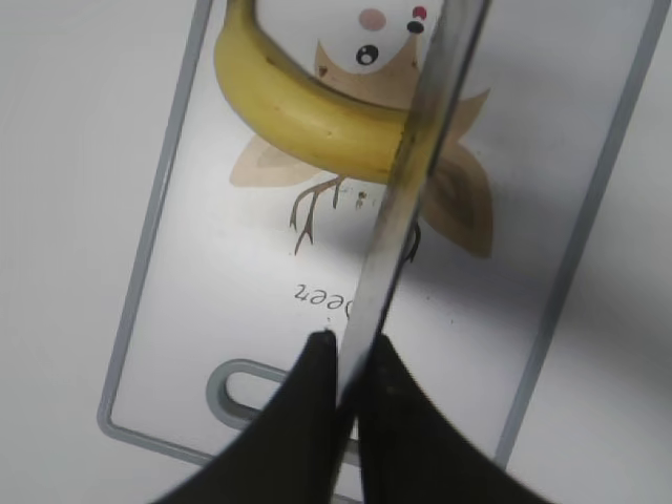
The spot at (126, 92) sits 26.3 centimetres from the camera.
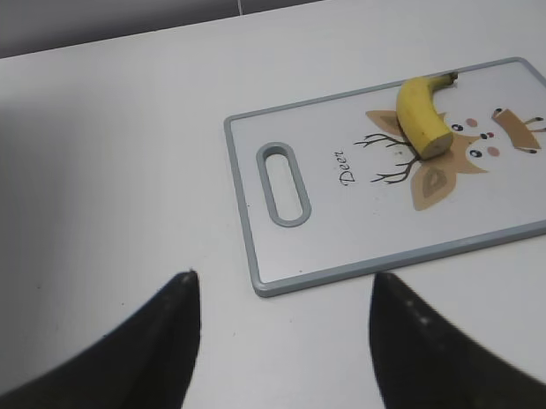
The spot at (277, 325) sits 34.7 centimetres from the camera.
